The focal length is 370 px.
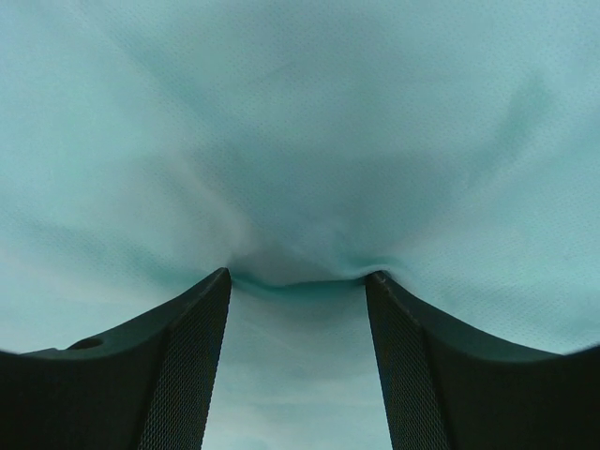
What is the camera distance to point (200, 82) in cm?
12.5

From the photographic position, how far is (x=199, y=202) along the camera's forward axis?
5.63 inches

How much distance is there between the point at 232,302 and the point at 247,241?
3.1 cm

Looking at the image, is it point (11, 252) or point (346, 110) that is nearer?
point (346, 110)

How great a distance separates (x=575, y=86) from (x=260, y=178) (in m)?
0.108

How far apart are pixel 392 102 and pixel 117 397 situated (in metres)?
0.112

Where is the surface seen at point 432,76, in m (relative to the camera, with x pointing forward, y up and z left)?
(0.120, 0.050, -0.043)

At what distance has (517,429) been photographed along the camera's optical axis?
0.165ft

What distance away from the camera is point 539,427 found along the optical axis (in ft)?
0.151

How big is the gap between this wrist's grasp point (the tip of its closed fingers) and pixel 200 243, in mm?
42

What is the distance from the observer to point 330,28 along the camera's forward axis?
116mm

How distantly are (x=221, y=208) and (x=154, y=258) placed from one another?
1.52 inches

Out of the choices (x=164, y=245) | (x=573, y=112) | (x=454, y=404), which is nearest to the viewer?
(x=454, y=404)

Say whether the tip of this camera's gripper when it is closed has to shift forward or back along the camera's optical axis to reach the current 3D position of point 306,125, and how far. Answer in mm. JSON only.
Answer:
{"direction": "back", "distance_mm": 22}

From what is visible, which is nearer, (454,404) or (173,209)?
(454,404)

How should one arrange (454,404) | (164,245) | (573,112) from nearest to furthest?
1. (454,404)
2. (573,112)
3. (164,245)

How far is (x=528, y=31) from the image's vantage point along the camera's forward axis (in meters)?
0.112

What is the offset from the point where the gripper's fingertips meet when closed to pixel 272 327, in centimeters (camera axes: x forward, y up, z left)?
(1.7, -2.5, 1.1)

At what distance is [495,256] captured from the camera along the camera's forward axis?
144 mm

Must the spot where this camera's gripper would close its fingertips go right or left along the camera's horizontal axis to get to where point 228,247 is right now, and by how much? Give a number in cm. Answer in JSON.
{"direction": "left", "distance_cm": 2.8}

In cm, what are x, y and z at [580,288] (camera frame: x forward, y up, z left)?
(14.6, -2.4, -11.3)

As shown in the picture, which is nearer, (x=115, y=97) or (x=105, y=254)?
(x=115, y=97)

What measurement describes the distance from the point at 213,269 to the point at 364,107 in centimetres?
8.8

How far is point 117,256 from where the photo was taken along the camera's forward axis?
0.510 feet

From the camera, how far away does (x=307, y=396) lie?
0.183 m

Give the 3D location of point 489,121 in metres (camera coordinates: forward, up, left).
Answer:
(0.123, 0.036, -0.064)

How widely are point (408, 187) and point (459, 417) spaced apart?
0.285ft
